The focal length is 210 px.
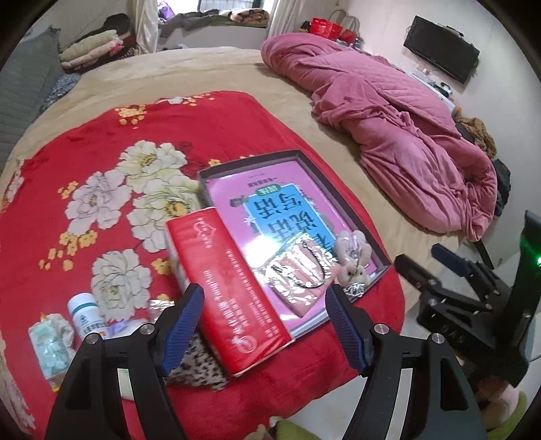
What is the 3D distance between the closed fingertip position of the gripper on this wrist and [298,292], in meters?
0.162

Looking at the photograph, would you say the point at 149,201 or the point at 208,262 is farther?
the point at 149,201

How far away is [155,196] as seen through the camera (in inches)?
12.91

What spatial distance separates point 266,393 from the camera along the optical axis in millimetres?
198

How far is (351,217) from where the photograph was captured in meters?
0.365

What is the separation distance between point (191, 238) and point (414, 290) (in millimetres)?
433

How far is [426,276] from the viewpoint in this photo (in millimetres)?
130

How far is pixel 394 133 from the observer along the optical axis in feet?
1.363

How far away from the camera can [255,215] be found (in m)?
0.347

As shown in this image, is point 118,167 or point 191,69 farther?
point 191,69

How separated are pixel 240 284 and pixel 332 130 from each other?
592 mm

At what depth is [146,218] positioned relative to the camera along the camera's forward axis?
0.299 m

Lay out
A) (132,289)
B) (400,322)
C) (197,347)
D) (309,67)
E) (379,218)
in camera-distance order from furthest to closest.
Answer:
(309,67), (379,218), (400,322), (132,289), (197,347)

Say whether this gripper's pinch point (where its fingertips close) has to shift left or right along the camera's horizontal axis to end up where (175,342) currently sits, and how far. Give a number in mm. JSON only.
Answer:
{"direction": "left", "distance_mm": 39}

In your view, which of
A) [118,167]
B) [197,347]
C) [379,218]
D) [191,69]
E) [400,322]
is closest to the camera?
[197,347]

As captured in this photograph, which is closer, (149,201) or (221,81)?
(149,201)

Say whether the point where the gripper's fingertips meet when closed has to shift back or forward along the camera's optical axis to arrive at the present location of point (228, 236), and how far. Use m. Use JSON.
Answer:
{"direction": "forward", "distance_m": 0.099}

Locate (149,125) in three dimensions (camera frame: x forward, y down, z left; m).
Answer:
(0.425, -0.274, 0.301)

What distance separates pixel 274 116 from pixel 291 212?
37.0 cm

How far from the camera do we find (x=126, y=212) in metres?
0.299

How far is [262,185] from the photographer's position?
38.3 cm

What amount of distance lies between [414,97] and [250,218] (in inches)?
30.45

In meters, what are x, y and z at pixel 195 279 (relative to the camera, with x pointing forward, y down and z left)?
(0.191, 0.046, 0.069)

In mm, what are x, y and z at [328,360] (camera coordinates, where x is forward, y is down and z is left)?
(238, 176, -84)

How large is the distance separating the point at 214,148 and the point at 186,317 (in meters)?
0.408

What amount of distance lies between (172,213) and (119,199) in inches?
4.77

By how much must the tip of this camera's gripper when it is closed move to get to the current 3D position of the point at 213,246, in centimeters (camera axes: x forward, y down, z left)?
(8.5, -1.9, 5.6)
